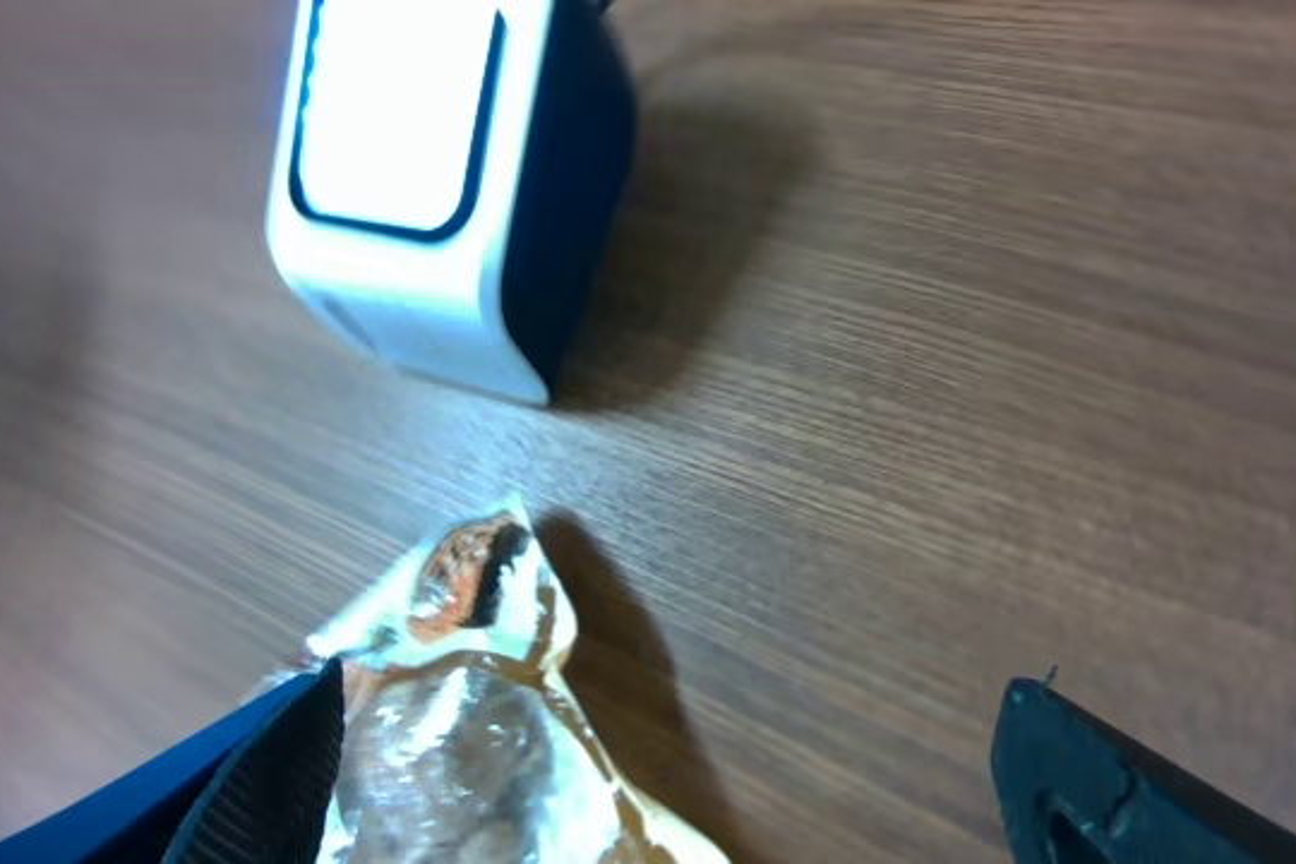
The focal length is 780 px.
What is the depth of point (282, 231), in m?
0.223
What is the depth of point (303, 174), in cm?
21.8
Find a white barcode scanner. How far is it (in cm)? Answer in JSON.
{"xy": [459, 121], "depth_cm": 19.4}
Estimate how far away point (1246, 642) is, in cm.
17.0
